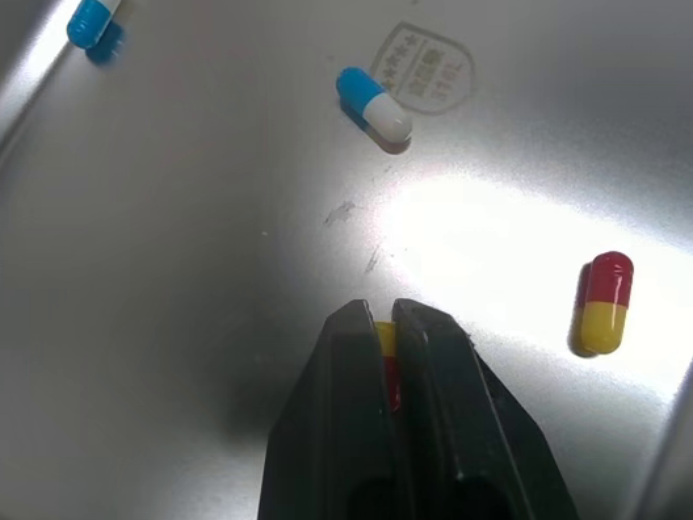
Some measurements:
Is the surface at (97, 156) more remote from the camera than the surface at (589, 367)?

Yes

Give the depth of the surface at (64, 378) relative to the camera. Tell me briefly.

0.113 m, roughly.

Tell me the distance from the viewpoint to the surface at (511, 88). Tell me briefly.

Roughly 0.117 m.

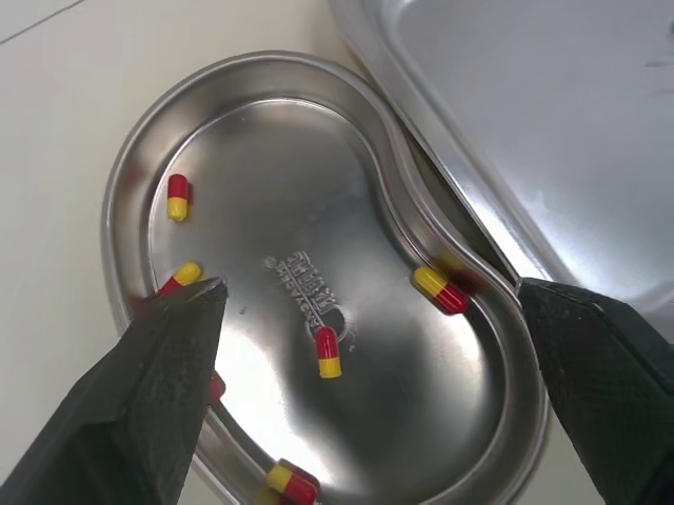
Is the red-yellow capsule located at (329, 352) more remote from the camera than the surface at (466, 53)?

No

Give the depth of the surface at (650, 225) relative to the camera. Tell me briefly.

0.162 m, roughly.

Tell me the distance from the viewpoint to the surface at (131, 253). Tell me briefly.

Roughly 0.169 m.

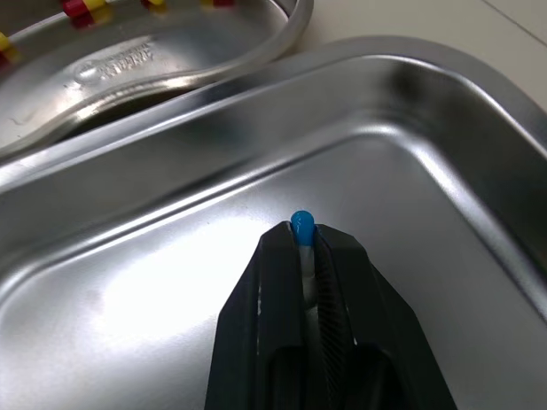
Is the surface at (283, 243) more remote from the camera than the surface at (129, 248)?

No

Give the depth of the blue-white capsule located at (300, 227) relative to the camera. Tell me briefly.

0.096 m, roughly.

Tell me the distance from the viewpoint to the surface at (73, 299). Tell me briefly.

Roughly 0.107 m.

